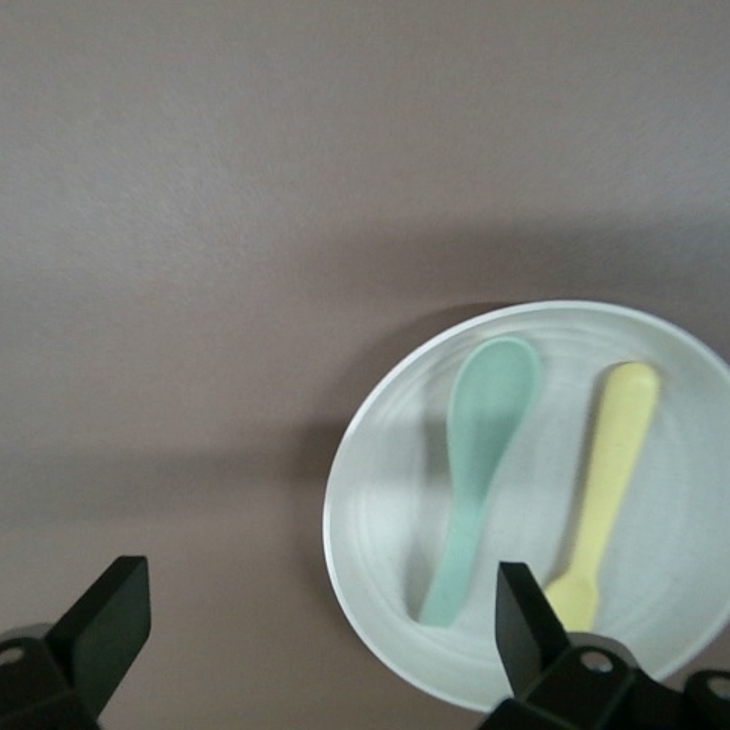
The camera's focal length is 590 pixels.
<question>Lining up with the spoon at column 496, row 387 — what's the left/right and up/down move for the gripper in centimetres? Tell me briefly.</question>
<answer>Approximately 6.8 centimetres right and 4.8 centimetres up.</answer>
<question>Tell me the sideways distance I'd have to cover to line up with the plate at column 692, row 533. (in centimetres) Tell me briefly.</question>
<answer>Probably 17.1 centimetres right.</answer>
<question>Where along the depth axis is the spoon at column 496, row 387, counting from the camera in centimetres? Tell me briefly.</question>
<answer>I'd estimate 25.2 centimetres.</answer>
<question>How far forward until the jaws are level with the plate at column 692, row 533 in centimetres? Tell me briefly.</question>
<answer>Close to 11.7 centimetres.</answer>
